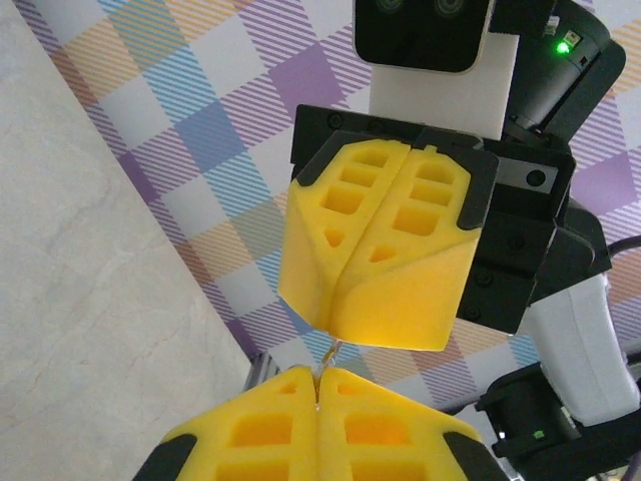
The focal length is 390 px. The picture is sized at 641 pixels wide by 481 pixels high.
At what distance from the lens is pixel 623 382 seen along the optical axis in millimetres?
305

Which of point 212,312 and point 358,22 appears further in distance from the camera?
point 212,312

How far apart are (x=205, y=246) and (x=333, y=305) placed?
2.140ft

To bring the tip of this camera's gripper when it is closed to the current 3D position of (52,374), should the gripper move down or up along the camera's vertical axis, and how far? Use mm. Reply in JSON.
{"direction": "down", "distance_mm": 86}

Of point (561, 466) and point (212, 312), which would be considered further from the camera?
point (212, 312)

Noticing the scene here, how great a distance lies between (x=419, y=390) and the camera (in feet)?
2.59

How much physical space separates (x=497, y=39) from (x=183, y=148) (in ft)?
1.95

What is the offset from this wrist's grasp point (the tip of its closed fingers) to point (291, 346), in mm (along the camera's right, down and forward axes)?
(-46, 170, 679)

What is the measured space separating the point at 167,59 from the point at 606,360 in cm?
65.1

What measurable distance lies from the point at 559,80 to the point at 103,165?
54.9 cm

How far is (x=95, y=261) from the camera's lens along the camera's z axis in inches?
18.12

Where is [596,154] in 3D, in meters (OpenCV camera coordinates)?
(0.431, -0.133, 0.595)

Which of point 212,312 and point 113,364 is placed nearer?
point 113,364

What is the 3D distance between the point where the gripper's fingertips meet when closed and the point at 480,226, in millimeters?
55

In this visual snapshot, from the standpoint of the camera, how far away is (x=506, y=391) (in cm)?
38.3

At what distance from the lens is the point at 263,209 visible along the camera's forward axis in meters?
0.68

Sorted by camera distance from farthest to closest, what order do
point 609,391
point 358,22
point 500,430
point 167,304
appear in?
point 167,304 → point 500,430 → point 609,391 → point 358,22

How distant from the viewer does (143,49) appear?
593 mm

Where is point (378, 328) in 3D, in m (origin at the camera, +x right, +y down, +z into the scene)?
(0.014, 0.019, 0.089)

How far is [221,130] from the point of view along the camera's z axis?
24.85 inches

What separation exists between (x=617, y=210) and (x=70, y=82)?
89.5 cm

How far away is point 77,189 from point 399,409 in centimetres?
52.1

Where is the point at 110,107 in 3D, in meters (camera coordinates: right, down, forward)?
(-0.328, -0.215, 0.626)

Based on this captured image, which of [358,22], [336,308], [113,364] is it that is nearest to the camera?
[336,308]

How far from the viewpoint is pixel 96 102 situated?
24.57 inches

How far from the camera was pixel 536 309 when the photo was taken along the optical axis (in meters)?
0.26

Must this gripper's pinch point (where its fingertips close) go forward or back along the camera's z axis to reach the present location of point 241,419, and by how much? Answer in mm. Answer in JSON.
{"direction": "back", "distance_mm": 23}
